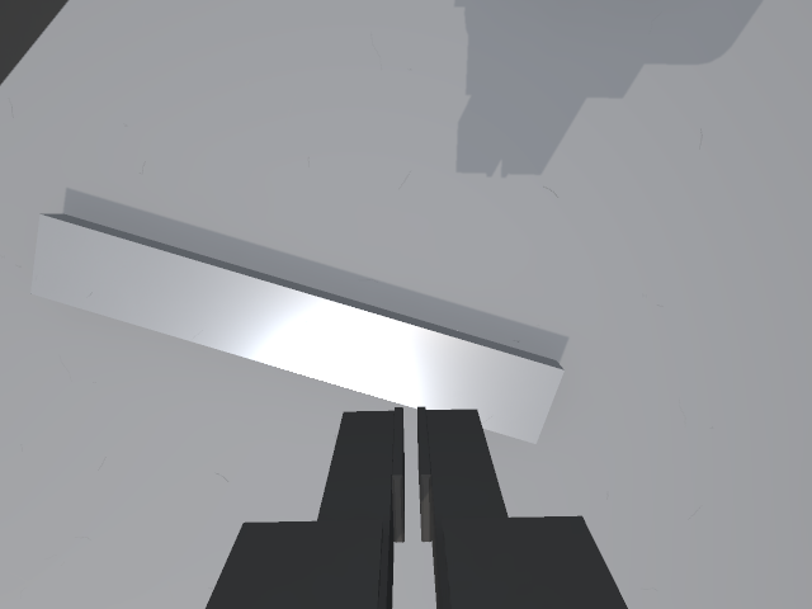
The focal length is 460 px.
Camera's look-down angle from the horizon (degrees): 78 degrees
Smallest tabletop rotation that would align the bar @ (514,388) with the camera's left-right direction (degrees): 16 degrees
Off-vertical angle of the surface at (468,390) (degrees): 90 degrees
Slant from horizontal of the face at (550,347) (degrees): 0 degrees
